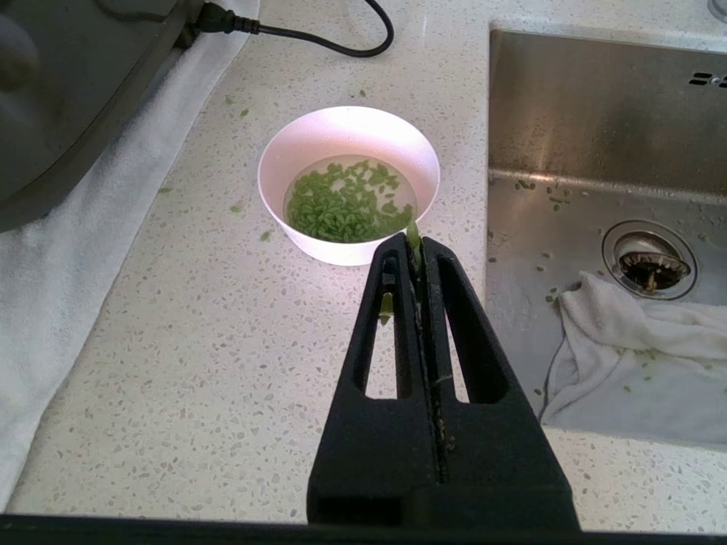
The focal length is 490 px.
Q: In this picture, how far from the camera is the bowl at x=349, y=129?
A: 353 mm
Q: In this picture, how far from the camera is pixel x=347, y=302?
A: 321 mm
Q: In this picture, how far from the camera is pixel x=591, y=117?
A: 562 mm
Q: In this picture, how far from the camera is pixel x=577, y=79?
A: 524 mm
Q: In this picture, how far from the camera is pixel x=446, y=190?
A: 361 mm
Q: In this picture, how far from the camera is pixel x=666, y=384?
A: 517 mm
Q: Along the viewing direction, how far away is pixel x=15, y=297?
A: 338 mm
